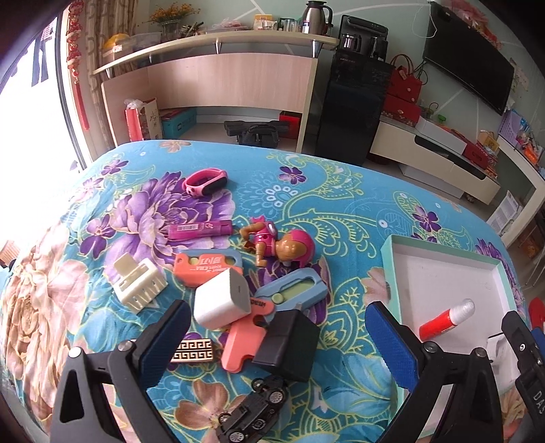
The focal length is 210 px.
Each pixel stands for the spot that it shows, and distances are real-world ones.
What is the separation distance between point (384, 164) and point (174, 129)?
1548 millimetres

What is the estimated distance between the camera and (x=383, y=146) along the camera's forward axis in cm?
109.2

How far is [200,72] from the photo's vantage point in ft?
3.269

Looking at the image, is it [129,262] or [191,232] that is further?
[191,232]

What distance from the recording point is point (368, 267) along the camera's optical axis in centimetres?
23.5

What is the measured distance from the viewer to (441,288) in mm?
216

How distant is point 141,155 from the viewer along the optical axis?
13.70 inches

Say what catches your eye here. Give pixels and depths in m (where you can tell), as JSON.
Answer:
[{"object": "salmon card", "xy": [238, 344], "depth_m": 0.153}, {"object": "white cube charger", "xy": [221, 298], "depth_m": 0.156}, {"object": "black box", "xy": [287, 344], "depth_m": 0.138}, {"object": "gold-patterned bar", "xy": [194, 351], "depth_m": 0.147}, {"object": "pink wristband", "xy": [204, 182]}, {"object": "magenta stick", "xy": [201, 230], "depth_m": 0.236}]

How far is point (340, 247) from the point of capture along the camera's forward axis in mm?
251

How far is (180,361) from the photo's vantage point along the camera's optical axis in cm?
13.9

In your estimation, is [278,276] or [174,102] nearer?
[278,276]

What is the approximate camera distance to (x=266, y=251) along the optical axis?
0.707ft

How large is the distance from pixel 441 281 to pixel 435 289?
2.1cm

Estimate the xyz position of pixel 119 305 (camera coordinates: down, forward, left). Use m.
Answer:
(0.069, 0.169, 0.167)

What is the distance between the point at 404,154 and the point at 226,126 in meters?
1.152

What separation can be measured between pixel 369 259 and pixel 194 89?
5.068 ft

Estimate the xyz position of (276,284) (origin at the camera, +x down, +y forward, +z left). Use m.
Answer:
(0.042, 0.196, 0.000)

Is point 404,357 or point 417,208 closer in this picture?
point 404,357
